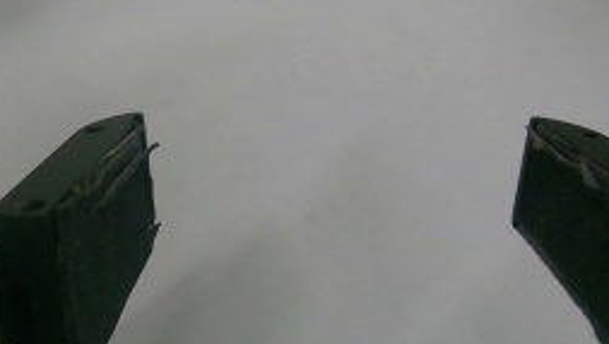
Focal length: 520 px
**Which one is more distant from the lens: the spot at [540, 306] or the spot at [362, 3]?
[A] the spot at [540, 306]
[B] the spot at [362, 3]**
B

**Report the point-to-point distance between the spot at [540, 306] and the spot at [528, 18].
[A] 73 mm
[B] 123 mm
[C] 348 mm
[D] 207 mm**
B

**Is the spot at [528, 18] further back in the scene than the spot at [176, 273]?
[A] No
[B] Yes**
B

